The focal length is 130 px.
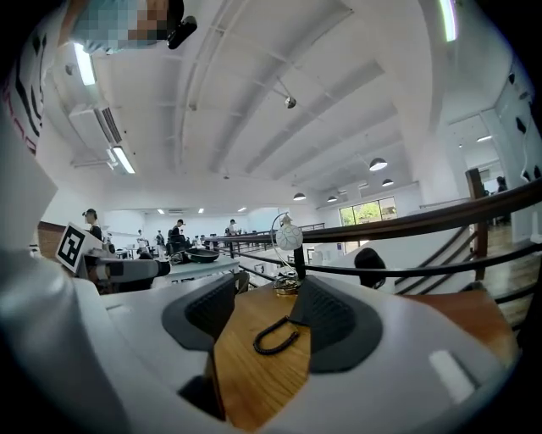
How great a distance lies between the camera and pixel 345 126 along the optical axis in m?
3.15

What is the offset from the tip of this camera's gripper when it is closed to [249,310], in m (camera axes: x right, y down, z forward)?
(-0.080, 0.375, 0.390)

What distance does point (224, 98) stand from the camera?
2.20 metres

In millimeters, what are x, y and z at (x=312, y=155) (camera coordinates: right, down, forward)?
(1700, -2346, 4642)

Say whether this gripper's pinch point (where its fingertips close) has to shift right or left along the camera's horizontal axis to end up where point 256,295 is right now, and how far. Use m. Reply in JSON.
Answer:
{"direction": "left", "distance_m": 0.061}

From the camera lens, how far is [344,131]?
336.1cm

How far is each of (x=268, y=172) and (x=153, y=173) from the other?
494.5cm

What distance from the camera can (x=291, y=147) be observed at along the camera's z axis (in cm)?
425.7

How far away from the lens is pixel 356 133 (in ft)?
10.88

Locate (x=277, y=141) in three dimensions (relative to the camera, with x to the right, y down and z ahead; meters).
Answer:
(0.293, -2.497, 4.027)

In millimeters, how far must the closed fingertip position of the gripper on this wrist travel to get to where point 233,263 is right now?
1460

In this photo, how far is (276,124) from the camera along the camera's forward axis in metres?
3.28

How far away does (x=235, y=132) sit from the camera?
330.7 cm

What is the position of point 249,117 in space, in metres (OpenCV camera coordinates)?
(-0.484, -2.452, 2.749)

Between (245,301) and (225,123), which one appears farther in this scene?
(225,123)

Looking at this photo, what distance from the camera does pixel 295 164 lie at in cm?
521.5

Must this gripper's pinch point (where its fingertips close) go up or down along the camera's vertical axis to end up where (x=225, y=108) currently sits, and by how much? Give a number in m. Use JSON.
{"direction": "up", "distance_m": 2.614}

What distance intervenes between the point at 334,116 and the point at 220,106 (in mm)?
3007

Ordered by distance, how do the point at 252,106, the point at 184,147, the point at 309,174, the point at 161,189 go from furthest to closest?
the point at 309,174, the point at 161,189, the point at 184,147, the point at 252,106

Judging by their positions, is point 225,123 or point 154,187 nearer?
point 225,123

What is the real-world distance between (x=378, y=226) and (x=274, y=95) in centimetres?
337.8

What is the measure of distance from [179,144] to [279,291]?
4376 millimetres

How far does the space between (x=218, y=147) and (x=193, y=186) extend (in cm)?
196.5

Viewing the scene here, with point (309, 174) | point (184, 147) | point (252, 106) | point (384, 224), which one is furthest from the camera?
point (309, 174)

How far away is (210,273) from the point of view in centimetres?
125.8

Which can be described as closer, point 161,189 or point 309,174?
point 161,189

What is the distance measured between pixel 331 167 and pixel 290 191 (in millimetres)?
2316
